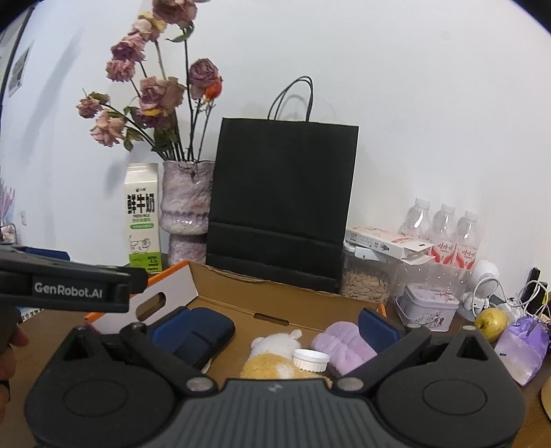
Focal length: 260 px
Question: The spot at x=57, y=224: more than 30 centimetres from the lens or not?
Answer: Yep.

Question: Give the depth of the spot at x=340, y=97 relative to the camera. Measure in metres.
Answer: 0.454 metres.

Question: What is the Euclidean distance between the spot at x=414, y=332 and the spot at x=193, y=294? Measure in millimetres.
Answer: 403 millimetres.

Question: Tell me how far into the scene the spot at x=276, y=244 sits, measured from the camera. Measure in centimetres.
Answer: 45.7 centimetres.

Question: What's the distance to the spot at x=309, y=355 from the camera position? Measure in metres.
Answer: 0.255 metres.

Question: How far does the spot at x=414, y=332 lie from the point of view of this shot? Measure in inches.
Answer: 3.2 inches.

